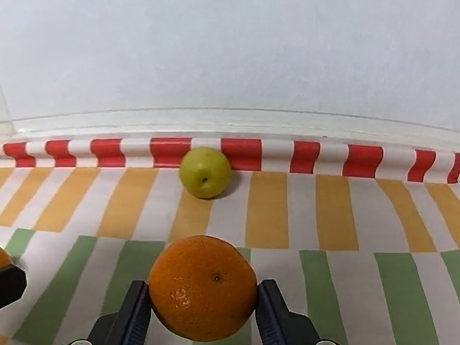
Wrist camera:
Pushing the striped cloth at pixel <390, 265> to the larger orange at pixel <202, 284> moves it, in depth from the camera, closer
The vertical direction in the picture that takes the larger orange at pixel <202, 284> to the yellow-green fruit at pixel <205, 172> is up.
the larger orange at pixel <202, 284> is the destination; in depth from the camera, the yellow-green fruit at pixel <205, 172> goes closer
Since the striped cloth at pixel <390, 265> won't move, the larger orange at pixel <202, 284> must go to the right in the image to meet it.
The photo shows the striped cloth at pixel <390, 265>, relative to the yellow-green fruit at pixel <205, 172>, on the right.
